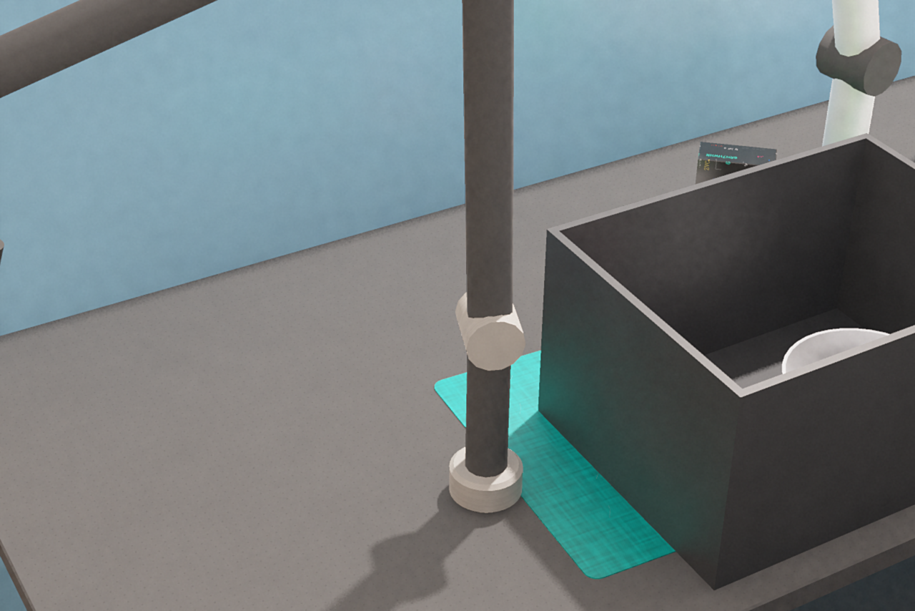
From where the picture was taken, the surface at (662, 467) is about 5.0 ft away.
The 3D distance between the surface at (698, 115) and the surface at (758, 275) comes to 1.5 ft.
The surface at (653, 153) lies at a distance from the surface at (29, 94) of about 2.8 ft.
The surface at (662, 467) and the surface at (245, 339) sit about 1.7 ft from each other.
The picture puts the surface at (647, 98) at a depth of 6.9 ft.
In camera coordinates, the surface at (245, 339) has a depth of 5.9 ft.
